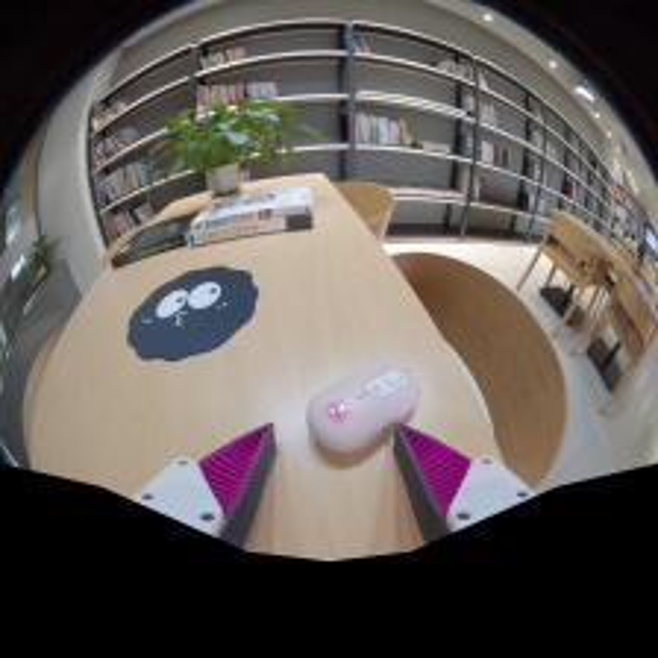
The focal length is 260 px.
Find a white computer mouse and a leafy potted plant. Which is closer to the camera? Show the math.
White computer mouse: pixel (348, 415), depth ≈ 17.6 cm
Leafy potted plant: pixel (212, 142), depth ≈ 45.4 cm
Compare the depths: 17.6 < 45.4
Closer to the camera: white computer mouse
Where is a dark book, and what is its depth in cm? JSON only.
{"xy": [165, 236], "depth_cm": 48.4}
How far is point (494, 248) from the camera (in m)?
2.155
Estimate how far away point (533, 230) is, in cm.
241.7
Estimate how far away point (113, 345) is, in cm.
28.1
